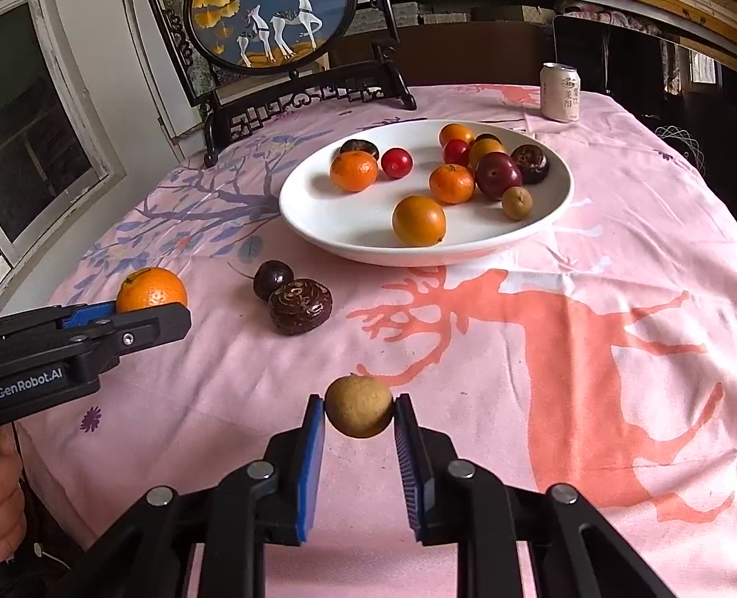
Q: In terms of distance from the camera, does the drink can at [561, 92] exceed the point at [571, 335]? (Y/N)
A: Y
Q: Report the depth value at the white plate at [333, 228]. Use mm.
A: It's 278mm away.
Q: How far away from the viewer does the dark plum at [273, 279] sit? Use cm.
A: It's 23.0cm away.
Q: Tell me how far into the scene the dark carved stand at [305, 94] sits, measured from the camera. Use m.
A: 0.556m.
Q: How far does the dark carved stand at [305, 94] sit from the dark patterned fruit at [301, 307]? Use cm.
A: Best guess: 53.1cm.
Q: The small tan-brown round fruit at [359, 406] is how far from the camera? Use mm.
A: Estimated at 111mm.
